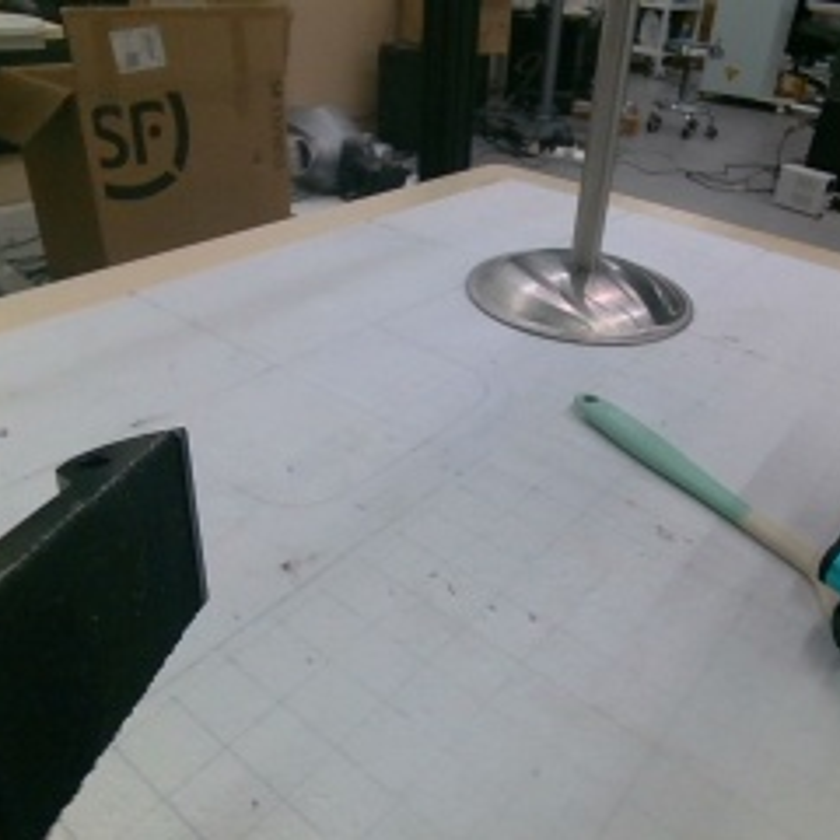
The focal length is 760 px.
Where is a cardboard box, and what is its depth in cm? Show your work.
Position in the image: (145, 127)
Opposite edges: (9, 142), (285, 137)
Apparent size = sqrt((285 - 9)^2 + (142 - 137)^2) = 276 px
Real size: about 59.4 cm
Depth = focal length * real size / apparent size = 760 * 59.4 / 276 = 163.6 cm
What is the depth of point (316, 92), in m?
2.99
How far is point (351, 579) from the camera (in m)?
0.27
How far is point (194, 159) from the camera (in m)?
1.67
